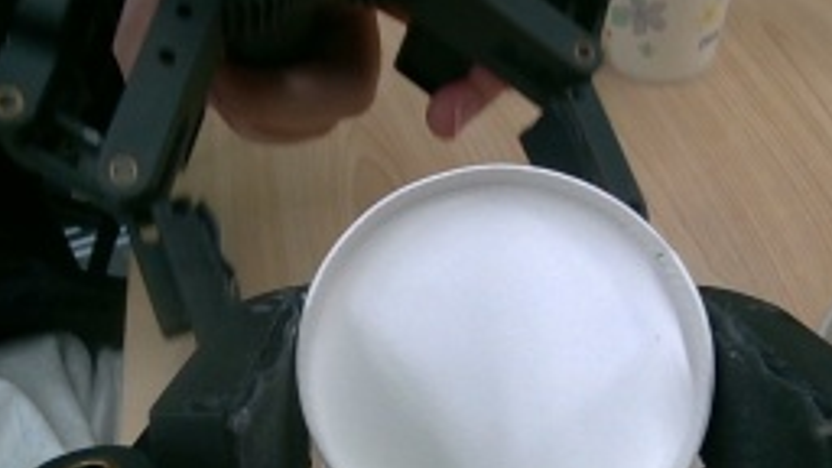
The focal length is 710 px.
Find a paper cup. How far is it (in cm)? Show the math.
Location: (505, 368)
Opposite edges: (312, 439), (700, 309)
Span in pixels = √((700 - 312)² + (439 - 309)²) = 409 px
Real span ≈ 5.1 cm
Depth = focal length · real span / span in pixels = 710 · 5.1 / 409 = 8.9 cm
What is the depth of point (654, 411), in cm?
8.8
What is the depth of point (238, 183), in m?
0.367
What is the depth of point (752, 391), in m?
0.081
